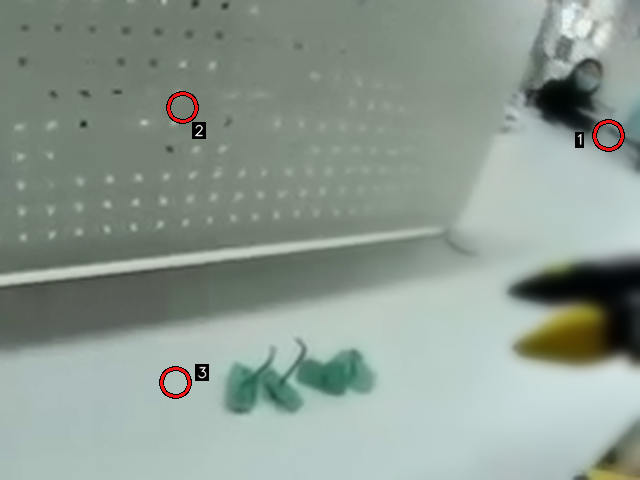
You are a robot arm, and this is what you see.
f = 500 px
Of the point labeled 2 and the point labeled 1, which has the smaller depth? point labeled 2
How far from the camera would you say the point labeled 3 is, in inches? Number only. 14.5
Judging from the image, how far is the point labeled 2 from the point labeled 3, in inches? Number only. 8.8
